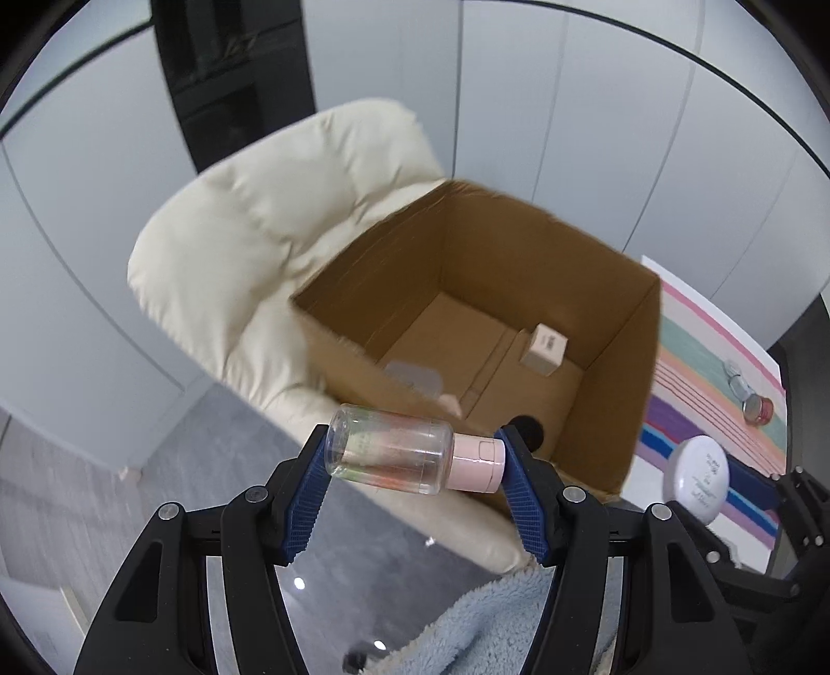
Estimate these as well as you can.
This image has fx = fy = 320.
### Which is the closer of the two, the pink cap or the small white carton?
the pink cap

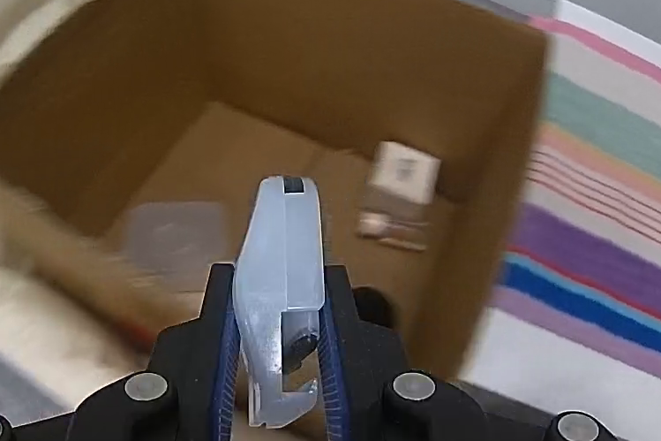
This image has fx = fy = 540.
### Which is the closer of the two, the small white carton or the pale blue plastic clip?
the pale blue plastic clip

